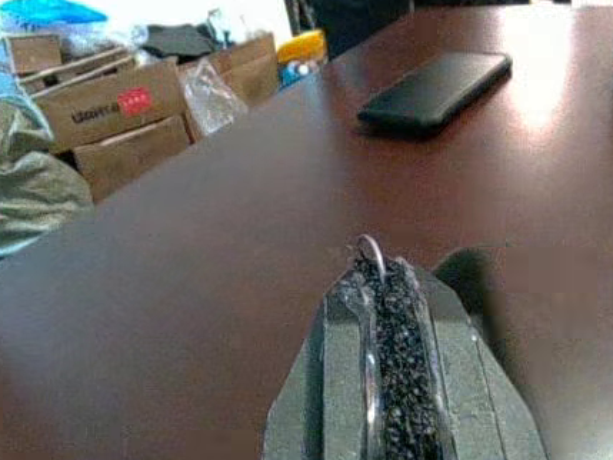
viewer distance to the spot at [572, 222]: 31.0 centimetres
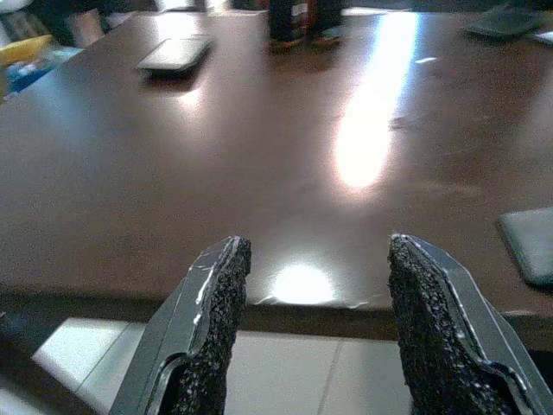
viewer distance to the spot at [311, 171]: 28.0 centimetres
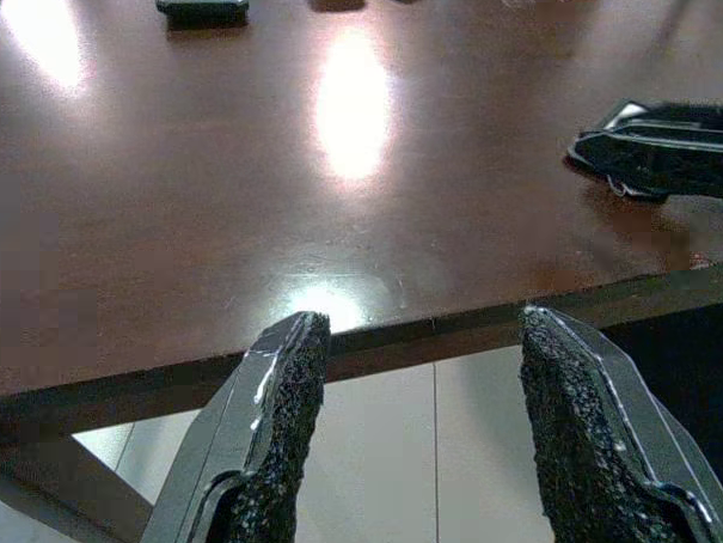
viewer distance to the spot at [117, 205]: 23.0 centimetres
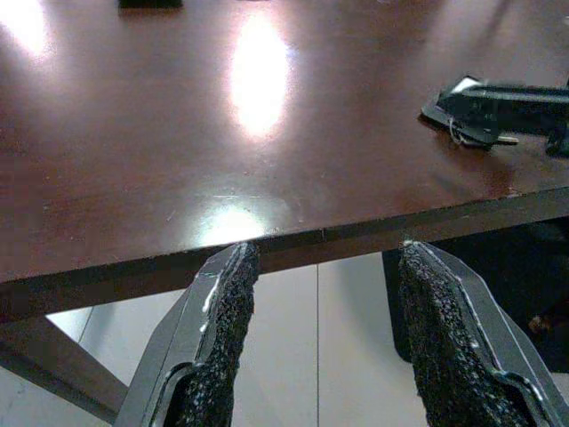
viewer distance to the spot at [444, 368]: 7.3 centimetres
